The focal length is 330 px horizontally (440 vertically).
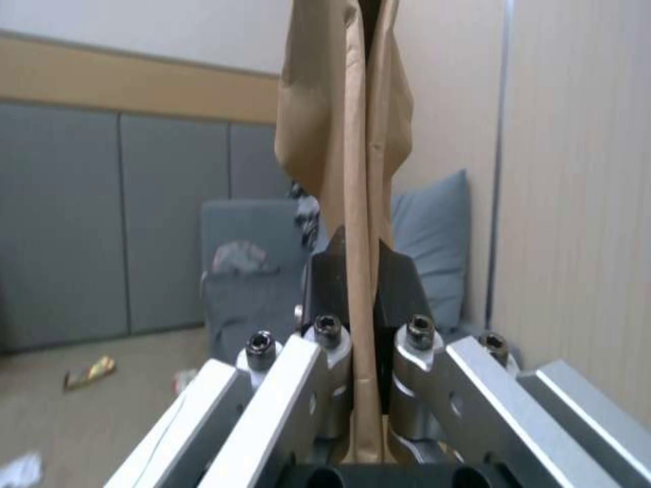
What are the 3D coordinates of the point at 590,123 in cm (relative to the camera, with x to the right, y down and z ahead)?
(59.3, -19.5, 72.9)

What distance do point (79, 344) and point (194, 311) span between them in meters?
0.55

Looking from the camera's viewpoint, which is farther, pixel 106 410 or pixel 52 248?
pixel 52 248

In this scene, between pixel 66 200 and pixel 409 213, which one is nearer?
pixel 409 213

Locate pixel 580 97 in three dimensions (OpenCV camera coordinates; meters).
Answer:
(0.580, -0.242, 0.743)

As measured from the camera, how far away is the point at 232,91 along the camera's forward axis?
1.83 m

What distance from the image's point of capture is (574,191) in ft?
2.52

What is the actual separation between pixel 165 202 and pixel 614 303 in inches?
72.05

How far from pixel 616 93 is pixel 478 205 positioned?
1.268 feet

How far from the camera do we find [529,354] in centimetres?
90.4

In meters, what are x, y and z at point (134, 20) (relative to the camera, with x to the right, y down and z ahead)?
(-0.929, -0.807, 1.612)

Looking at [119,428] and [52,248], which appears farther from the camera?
[52,248]

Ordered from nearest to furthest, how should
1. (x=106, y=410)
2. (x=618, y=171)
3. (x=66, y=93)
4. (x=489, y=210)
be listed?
1. (x=618, y=171)
2. (x=489, y=210)
3. (x=106, y=410)
4. (x=66, y=93)

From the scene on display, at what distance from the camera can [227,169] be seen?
73.36 inches

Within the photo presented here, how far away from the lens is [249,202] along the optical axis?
5.945 feet

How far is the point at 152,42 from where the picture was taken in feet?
5.42

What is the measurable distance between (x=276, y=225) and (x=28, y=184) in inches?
45.13

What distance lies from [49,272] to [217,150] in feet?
3.00

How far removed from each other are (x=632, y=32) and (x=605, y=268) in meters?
0.37

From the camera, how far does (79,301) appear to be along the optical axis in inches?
65.14

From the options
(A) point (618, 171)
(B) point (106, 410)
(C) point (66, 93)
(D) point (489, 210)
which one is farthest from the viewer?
(C) point (66, 93)

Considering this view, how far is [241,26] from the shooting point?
5.932 feet

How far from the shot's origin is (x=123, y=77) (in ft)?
5.31
